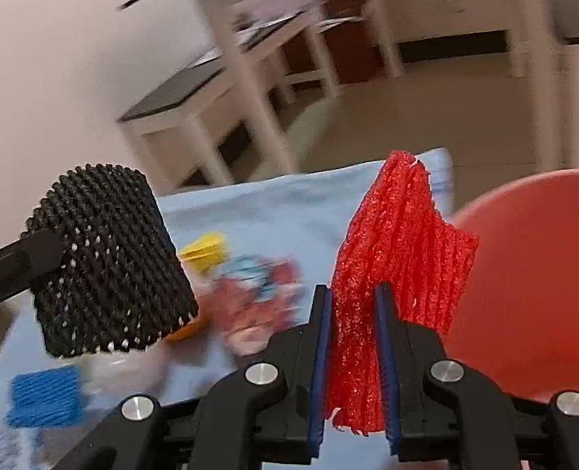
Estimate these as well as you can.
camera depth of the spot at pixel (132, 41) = 119 cm
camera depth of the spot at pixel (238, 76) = 81 cm
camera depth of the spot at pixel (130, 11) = 116 cm
